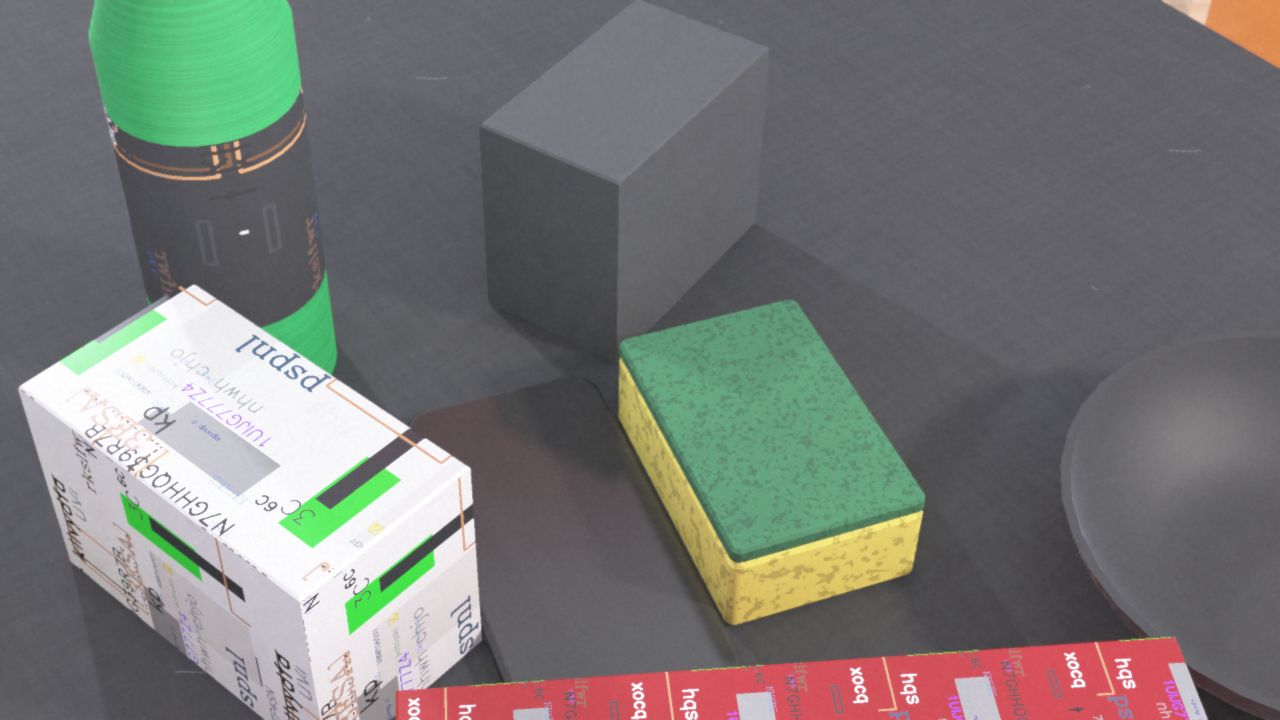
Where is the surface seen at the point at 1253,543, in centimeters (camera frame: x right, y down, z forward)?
(19.6, 5.9, 57.7)

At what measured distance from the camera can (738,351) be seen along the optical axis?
1.941 feet

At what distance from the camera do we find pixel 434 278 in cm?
67.1

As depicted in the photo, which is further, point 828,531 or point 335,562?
point 828,531

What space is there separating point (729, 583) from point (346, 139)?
287 mm

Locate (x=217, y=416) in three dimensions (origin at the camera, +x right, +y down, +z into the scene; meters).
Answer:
(-0.119, 0.016, 0.507)

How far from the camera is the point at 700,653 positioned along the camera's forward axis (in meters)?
0.54

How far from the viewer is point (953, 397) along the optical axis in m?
0.63

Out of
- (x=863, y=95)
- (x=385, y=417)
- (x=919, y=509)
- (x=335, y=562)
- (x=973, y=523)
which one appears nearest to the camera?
(x=335, y=562)

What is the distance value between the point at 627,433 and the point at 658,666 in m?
0.10

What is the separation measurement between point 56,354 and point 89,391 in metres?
0.13

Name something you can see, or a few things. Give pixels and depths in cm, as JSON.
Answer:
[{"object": "box", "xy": [259, 511], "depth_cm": 48.2}, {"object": "sponge", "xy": [767, 460], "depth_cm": 55.6}]

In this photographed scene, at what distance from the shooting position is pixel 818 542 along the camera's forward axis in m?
0.54

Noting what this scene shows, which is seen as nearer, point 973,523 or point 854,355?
point 973,523

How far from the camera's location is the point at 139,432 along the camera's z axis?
502 mm

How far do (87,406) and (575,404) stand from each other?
6.64 inches

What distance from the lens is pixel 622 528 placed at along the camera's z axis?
57.2 cm

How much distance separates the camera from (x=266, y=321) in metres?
0.59
